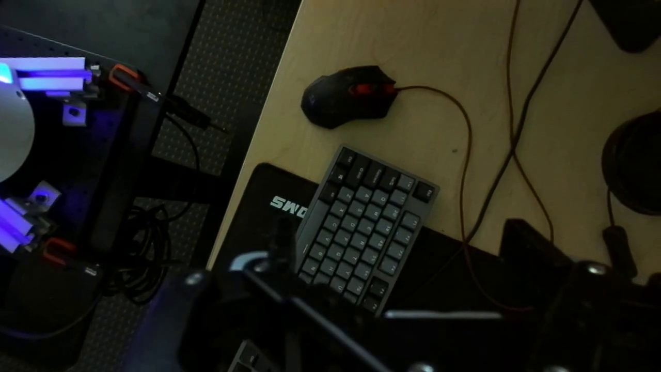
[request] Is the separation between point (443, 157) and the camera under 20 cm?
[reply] No
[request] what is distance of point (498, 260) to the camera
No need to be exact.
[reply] 46 cm
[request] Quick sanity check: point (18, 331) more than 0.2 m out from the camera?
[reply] Yes
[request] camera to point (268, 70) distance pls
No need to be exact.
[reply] 132 cm
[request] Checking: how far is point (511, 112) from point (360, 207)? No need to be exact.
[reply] 22 cm
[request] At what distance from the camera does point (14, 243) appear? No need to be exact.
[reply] 49 cm
